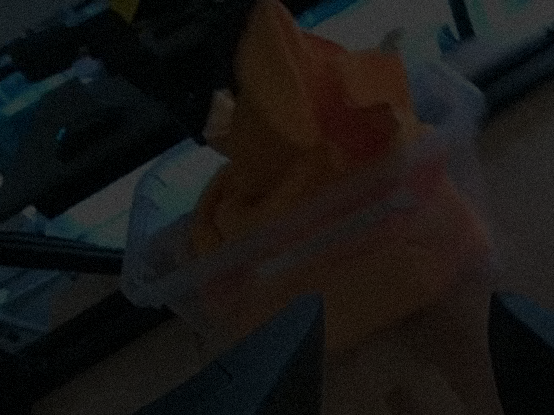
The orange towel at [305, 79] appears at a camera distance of three hundred fifty-one millimetres.
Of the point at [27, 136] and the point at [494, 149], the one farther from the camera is the point at [27, 136].
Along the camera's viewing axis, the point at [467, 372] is three hundred fifty-one millimetres out.
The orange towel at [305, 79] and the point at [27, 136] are nine hundred fifty-seven millimetres apart.
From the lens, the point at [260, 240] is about three hundred twenty-three millimetres away.
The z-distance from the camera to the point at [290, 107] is three hundred forty-two millimetres.
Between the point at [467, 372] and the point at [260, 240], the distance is one hundred sixty-nine millimetres.
